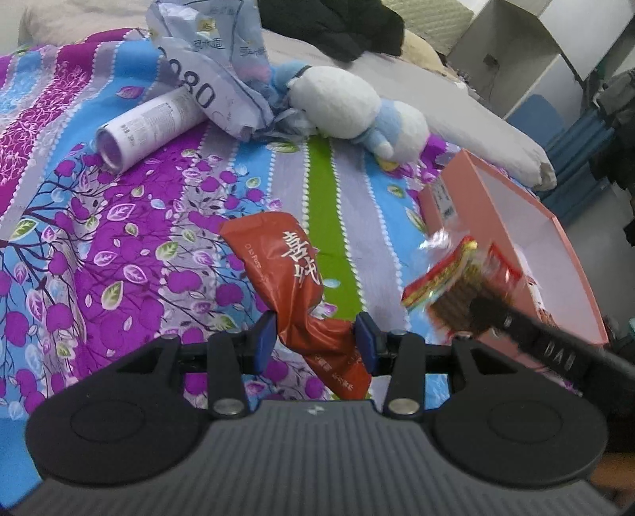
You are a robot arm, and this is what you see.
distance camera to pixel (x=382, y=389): 24.5 cm.
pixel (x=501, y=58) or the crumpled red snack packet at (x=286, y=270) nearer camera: The crumpled red snack packet at (x=286, y=270).
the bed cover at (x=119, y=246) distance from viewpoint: 21.5 cm.
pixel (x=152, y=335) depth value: 19.0 cm.
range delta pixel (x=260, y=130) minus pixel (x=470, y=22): -101.1 cm.
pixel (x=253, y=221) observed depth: 16.6 cm.
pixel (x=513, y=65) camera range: 147.3 cm.
